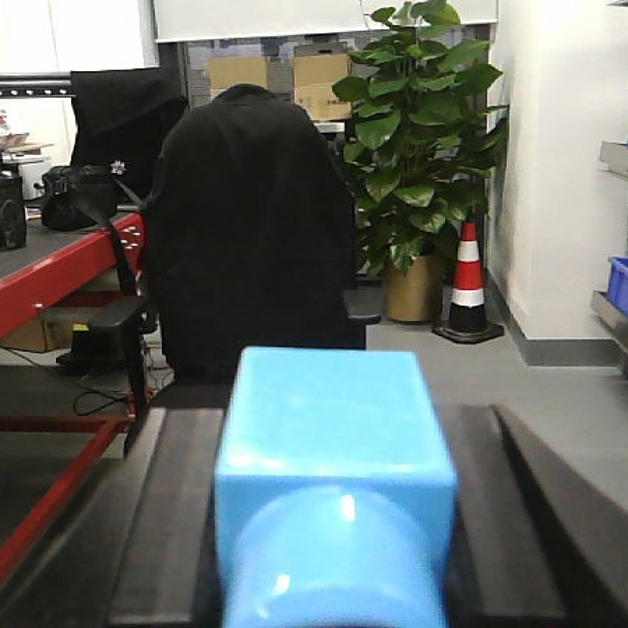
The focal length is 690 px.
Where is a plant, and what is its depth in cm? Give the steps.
Position in the image: (423, 152)
Edge pixels: (405, 4), (443, 260)
Size in the image = √((443 - 405)² + (260 - 4)²) = 259 px
Actual size ≈ 110.0 cm
Depth = focal length × actual size / size in the image = 690 × 110.0 / 259 = 293.1 cm
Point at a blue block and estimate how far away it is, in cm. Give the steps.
Position in the image: (335, 475)
Edge pixels: (215, 487), (455, 487)
Size in the image = 455 - 215 = 240 px
Actual size ≈ 2.7 cm
Depth = focal length × actual size / size in the image = 690 × 2.7 / 240 = 7.8 cm
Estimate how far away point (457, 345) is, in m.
2.896
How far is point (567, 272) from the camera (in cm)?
252.3
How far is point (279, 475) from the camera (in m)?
0.077
